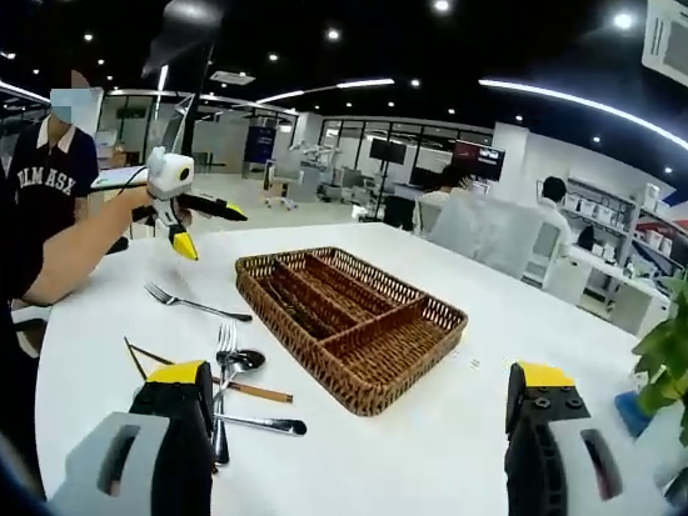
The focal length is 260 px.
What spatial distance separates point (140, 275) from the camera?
40.8cm

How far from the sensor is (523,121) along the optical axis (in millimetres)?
3731

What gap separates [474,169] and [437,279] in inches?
98.90

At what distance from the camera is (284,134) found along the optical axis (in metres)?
5.324

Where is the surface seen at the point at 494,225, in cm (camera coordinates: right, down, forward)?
(59.1, -12.4, 91.6)

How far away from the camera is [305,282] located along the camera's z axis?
17.04 inches

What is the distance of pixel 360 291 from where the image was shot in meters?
0.461

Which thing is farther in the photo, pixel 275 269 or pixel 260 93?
pixel 260 93

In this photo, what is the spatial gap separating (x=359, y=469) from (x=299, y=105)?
246.84 inches

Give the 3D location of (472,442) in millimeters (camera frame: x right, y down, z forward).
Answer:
(142, 216, 222)

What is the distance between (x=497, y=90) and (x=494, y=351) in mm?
4472

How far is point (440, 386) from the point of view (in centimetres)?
31.3

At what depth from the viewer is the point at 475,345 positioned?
0.412m

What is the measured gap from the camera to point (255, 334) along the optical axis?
35.9 cm

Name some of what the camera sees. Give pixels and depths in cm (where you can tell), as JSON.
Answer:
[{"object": "spoon", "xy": [240, 360], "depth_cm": 28.4}, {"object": "knife", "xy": [263, 424], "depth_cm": 22.0}, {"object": "wooden-handled utensil", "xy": [250, 391], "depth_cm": 25.7}, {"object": "brown wicker tray", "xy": [375, 396], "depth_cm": 24.2}, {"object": "round white table", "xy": [355, 482]}]

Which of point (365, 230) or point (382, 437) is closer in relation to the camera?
point (382, 437)

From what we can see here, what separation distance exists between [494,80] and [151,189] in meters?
4.037

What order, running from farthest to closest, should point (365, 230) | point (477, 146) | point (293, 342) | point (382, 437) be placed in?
point (477, 146), point (365, 230), point (293, 342), point (382, 437)
